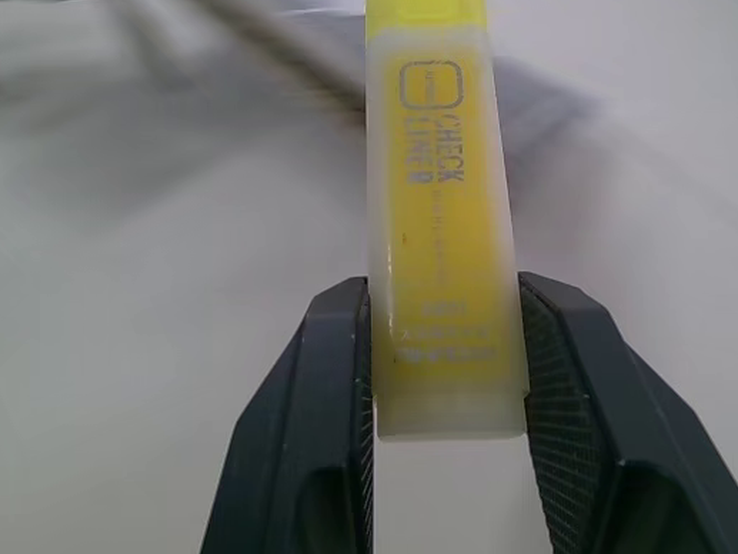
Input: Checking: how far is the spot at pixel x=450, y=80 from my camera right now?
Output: The camera is 0.100 m from the spot at pixel x=450, y=80.
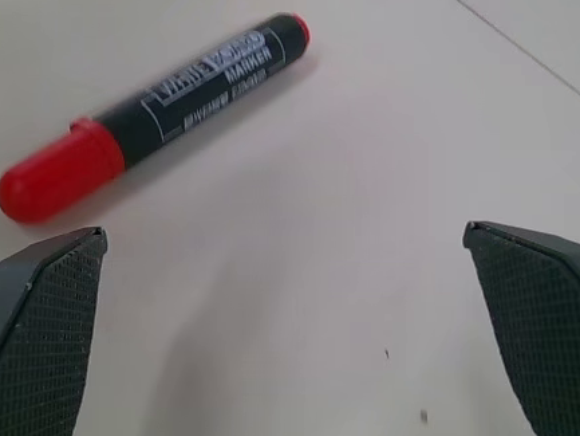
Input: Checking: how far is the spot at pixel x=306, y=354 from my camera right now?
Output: The camera is 0.138 m from the spot at pixel x=306, y=354.
